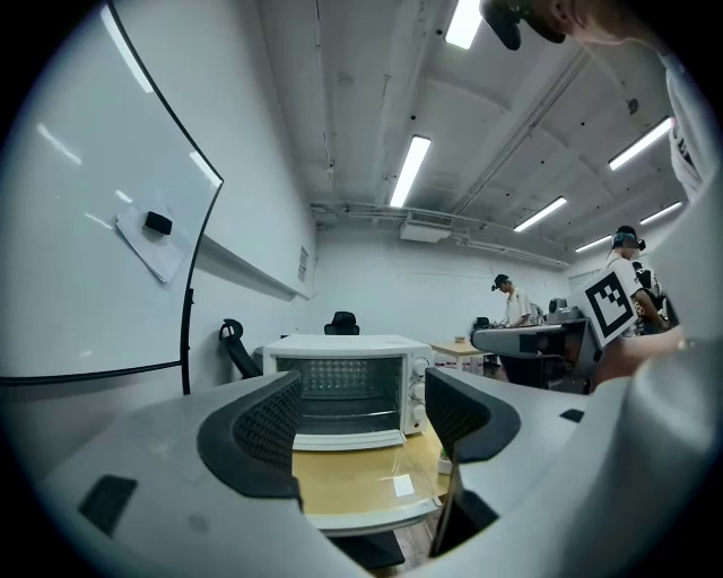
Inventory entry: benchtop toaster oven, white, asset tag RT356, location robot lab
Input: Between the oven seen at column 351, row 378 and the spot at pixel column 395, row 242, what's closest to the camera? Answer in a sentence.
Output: From the camera's viewpoint, the closer of the oven seen at column 351, row 378 and the spot at pixel column 395, row 242 is the oven seen at column 351, row 378.
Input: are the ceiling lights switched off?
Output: No, the ceiling lights are on.
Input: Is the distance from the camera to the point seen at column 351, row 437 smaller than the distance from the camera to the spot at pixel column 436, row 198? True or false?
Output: true
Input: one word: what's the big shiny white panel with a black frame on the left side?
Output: Whiteboard
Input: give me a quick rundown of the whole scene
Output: Fisheye view from a gripper with two dark textured jaws, facing a white toaster oven on a yellowish surface. There's a whiteboard with paper stuck to it on the left, and people wearing headgear working on the right. The room has white walls and long lights on the ceiling.
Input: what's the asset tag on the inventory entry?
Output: The asset tag is RT356.
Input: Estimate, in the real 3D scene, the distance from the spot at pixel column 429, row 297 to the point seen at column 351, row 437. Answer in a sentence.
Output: The straight-line distance between the spot at pixel column 429, row 297 and the point seen at column 351, row 437 is 10.9 ft.
